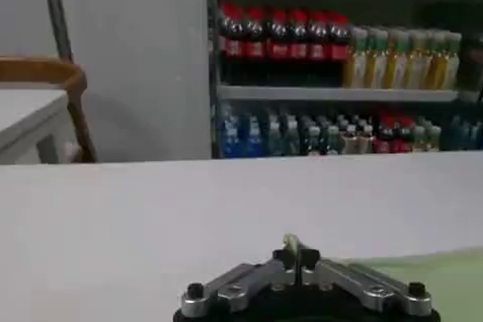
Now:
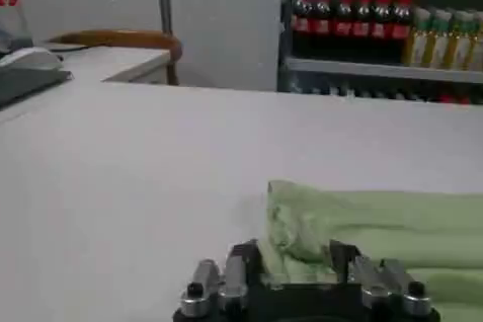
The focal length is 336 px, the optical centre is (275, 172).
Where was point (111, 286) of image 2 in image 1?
out of view
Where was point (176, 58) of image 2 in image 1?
[79, 92]
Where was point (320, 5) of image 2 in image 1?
[251, 25]
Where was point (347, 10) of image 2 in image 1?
[282, 30]
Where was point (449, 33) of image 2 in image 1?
[386, 53]
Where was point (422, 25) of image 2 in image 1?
[360, 45]
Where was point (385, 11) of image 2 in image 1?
[322, 31]
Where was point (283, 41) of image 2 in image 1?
[213, 67]
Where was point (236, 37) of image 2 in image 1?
[153, 61]
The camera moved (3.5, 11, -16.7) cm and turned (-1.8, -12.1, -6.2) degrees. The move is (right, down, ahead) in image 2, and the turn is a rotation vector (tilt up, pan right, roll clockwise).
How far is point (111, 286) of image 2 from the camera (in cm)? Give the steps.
In image 1: out of view, so can't triangulate
Estimated depth ≈ 19.9 cm
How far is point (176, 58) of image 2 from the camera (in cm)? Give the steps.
In image 1: (79, 92)
Lens distortion: small
Without the rotation = (79, 92) rotated by (1.8, 12.1, 6.2) degrees = (173, 73)
Shift in y = 73 - 58 = 15 px
Pixels from centre = 73 - 172 = -99 px
Depth = (focal length · move down - pixels from centre · move ahead) / shift = (336 · 11 - (-99) · (-16.7)) / 15 = (3696 - 1653.3) / 15 = 2042.7 / 15 = 136.2 cm
